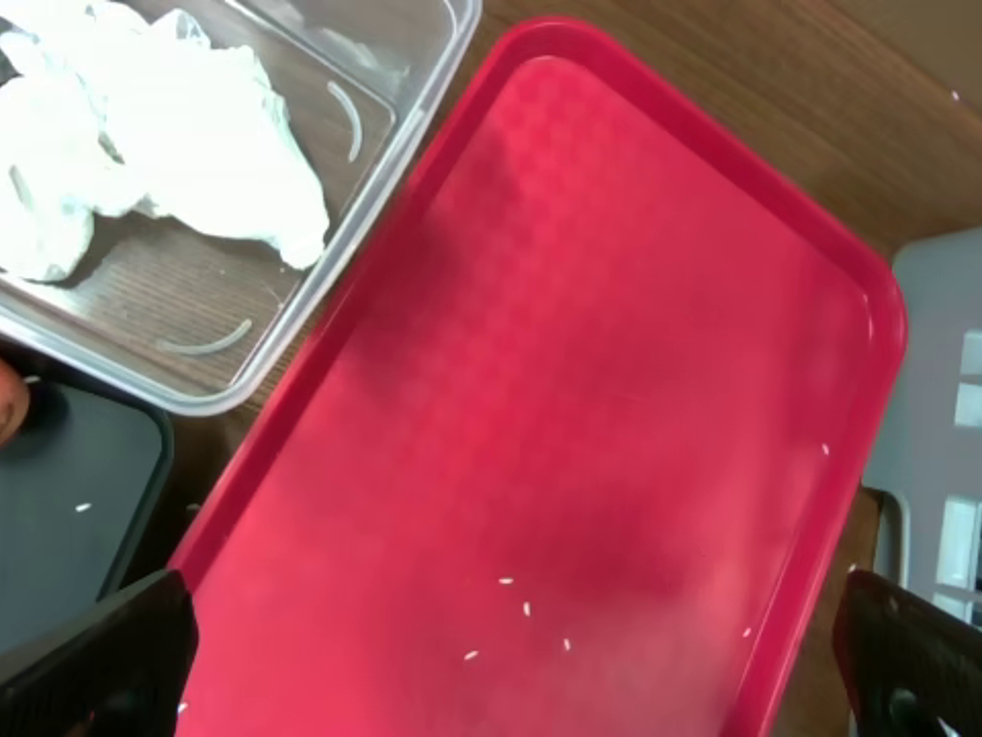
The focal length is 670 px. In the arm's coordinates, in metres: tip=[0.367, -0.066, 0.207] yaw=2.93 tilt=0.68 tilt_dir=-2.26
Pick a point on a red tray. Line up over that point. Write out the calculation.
Red tray: at (549, 461)
Spot straight below the gripper: (350, 504)
Error right in the picture ≈ 0.096 m
Error up in the picture ≈ 0.020 m
Picture right, in the arm's axes = (cos(yaw), sin(yaw)) = (cos(2.93), sin(2.93)) = (-0.978, 0.210)
Picture up, in the arm's axes = (-sin(yaw), cos(yaw)) = (-0.210, -0.978)
Move = error right × picture right + error up × picture up = 0.096 × (-0.978, 0.210) + 0.020 × (-0.210, -0.978) = (-0.098, 0.001) m
Goal = tip + move = (0.367, -0.066) + (-0.098, 0.001) = (0.269, -0.065) m
Length of the move = √((-0.098)² + 0.001²) = 0.098 m
Lined up already (within 0.02 m)? 0.098 ≥ 0.02, so no
